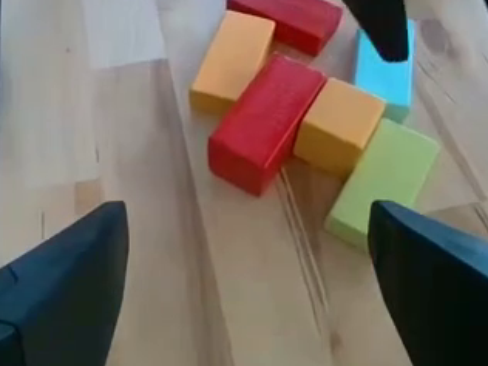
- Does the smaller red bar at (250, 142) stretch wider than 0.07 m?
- Nope.
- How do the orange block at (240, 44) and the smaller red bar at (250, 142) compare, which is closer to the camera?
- The smaller red bar.
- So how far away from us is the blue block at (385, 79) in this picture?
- 0.253 m.
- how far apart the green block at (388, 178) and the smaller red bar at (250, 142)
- 0.064 m.
